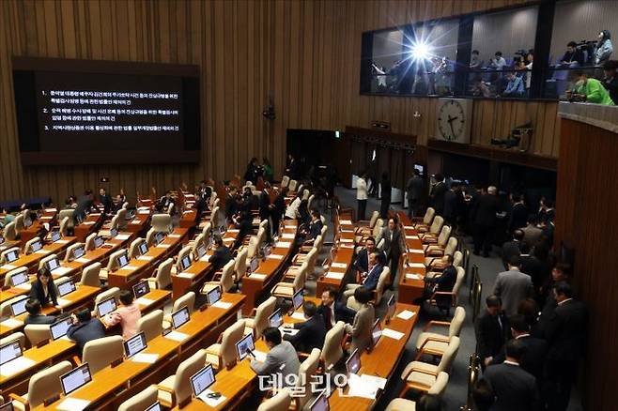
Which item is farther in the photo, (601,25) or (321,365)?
(601,25)

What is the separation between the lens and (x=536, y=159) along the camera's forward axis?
1083cm

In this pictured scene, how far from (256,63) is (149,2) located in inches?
159

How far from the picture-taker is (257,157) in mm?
19578

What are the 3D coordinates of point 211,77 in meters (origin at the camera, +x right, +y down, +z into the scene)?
(-3.39, -4.47, 18.34)

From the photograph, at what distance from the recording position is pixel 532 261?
7.20m

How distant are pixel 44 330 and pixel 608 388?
644cm

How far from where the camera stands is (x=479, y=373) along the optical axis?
670cm

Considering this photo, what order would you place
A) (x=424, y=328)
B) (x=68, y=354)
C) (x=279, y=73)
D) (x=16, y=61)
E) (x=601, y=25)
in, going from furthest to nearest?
(x=279, y=73), (x=16, y=61), (x=601, y=25), (x=424, y=328), (x=68, y=354)

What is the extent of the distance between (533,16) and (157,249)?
1164 cm

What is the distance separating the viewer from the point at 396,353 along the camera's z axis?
607 centimetres

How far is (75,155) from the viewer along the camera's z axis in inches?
646

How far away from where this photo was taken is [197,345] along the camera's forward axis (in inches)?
276

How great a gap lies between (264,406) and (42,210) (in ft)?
41.7

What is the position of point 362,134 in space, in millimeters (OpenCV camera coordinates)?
(1800, -2406, 17828)

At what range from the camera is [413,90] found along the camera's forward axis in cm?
1537

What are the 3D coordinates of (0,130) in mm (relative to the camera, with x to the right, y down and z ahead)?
(-9361, -2266, 15945)

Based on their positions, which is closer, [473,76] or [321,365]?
[321,365]

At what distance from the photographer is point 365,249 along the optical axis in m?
9.35

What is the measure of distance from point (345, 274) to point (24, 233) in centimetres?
806

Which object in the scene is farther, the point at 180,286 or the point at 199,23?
the point at 199,23

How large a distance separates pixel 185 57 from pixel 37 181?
6287 millimetres

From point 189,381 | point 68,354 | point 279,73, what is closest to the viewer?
point 189,381
